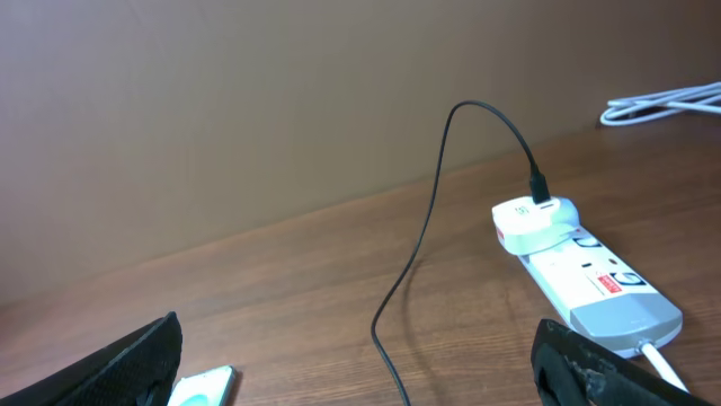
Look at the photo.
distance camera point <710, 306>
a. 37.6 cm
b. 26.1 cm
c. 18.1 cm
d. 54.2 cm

b.

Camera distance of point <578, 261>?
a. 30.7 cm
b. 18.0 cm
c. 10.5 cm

a.

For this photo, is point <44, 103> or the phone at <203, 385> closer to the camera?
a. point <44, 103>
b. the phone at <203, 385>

b.

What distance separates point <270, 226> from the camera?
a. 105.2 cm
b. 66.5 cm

b.

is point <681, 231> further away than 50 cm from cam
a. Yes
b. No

b.

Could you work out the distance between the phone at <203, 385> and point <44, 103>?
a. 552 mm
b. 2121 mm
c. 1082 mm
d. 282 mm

a.

